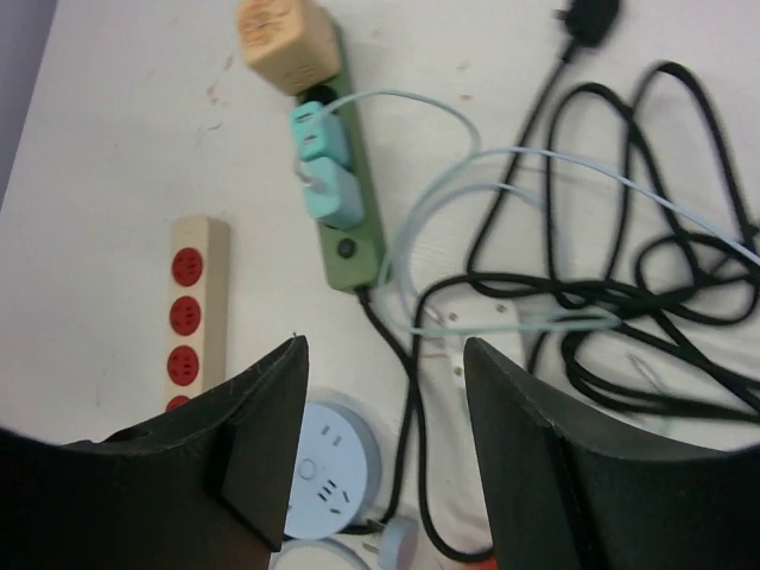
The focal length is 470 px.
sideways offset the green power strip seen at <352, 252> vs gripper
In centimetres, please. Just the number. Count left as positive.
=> +2.8
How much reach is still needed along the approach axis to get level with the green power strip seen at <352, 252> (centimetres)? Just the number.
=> 17.4
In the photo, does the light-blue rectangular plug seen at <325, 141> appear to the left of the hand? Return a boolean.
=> true
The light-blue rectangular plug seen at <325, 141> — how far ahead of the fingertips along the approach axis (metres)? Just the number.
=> 0.210
